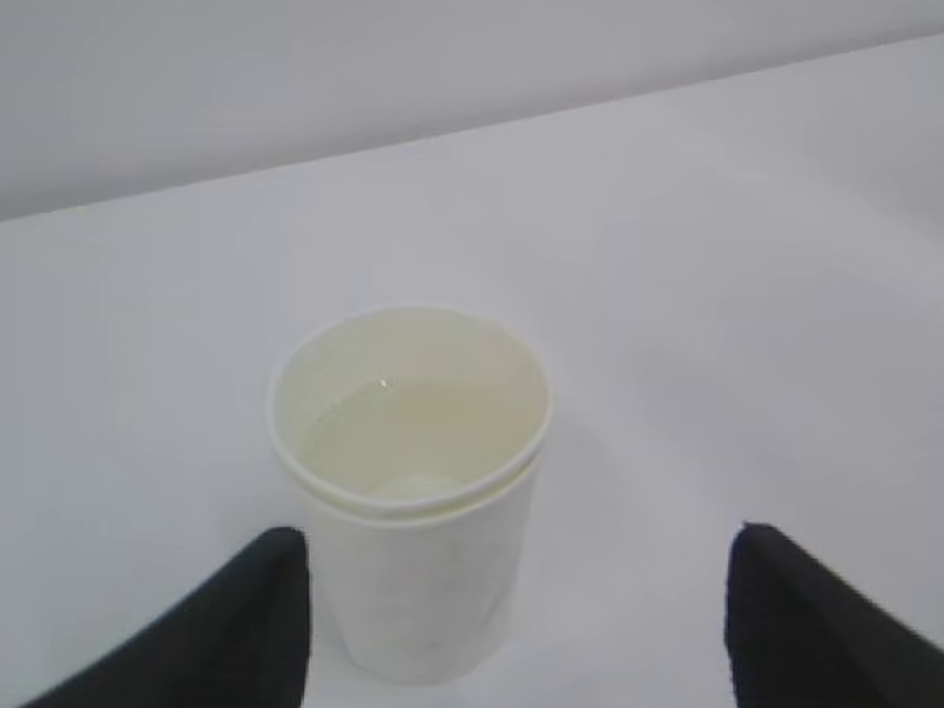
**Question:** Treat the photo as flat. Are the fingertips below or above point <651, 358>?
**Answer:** below

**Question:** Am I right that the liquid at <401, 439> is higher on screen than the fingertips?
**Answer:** yes

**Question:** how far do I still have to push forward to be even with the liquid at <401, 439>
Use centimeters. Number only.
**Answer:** 11.4

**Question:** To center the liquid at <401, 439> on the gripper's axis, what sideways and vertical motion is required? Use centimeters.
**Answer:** left: 3.3, down: 3.1

